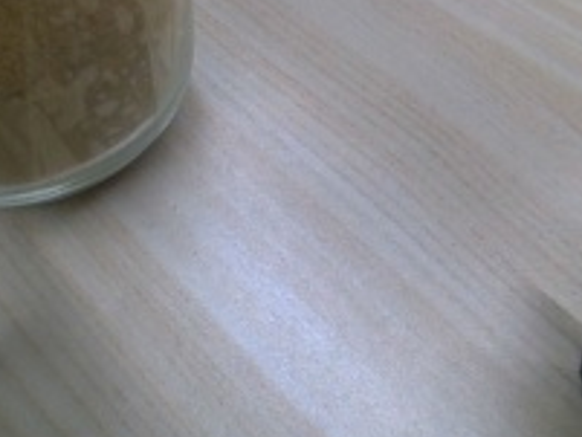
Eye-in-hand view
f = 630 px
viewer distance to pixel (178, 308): 0.13 m
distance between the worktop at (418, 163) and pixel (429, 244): 0.02 m
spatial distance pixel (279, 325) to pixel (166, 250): 0.03 m
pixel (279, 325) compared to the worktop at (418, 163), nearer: pixel (279, 325)
